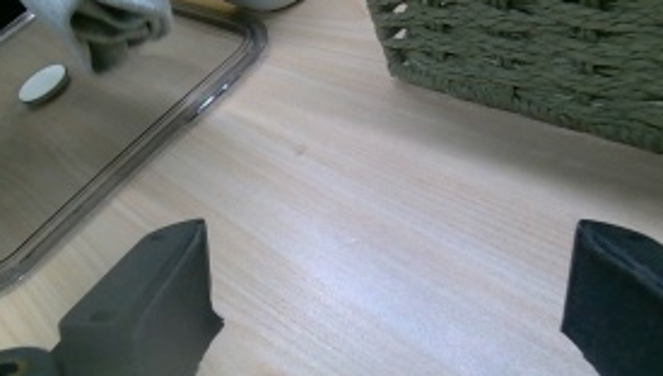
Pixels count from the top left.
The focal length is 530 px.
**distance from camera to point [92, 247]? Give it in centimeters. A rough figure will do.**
24 centimeters

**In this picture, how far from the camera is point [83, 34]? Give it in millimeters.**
223 millimeters

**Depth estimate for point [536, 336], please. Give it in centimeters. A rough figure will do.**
14 centimeters

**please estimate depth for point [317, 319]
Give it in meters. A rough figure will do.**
0.17 meters

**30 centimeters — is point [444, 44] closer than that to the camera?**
yes

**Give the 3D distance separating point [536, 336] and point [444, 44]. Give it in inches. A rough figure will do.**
4 inches

